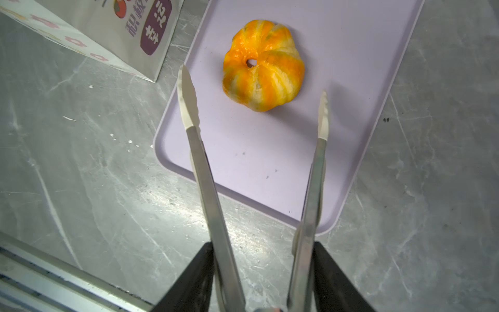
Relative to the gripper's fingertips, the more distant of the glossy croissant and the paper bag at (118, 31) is the paper bag.
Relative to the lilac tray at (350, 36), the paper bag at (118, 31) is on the left in the image.
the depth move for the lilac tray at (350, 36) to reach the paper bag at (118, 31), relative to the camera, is closer
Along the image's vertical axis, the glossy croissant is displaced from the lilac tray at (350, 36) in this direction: down.
